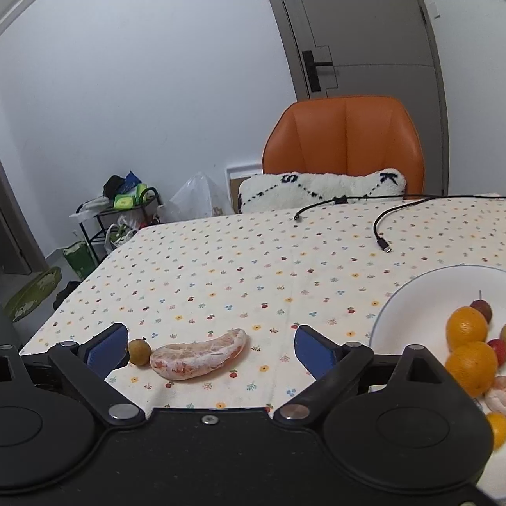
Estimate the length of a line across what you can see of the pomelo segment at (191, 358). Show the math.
Actual size: about 8.2 cm
Edge pixels: (151, 368), (245, 345)
Apparent size = sqrt((245 - 151)^2 + (368 - 345)^2) = 97 px
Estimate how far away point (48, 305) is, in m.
1.895
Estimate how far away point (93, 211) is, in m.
1.892
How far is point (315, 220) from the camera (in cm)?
41.5
